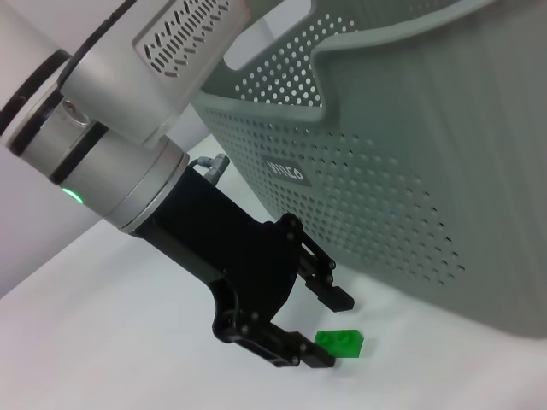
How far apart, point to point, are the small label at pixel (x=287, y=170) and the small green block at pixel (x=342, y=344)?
approx. 11.9 centimeters
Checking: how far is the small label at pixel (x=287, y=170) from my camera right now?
approx. 34.5 centimeters
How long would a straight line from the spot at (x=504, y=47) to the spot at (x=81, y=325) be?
approx. 50.2 centimeters
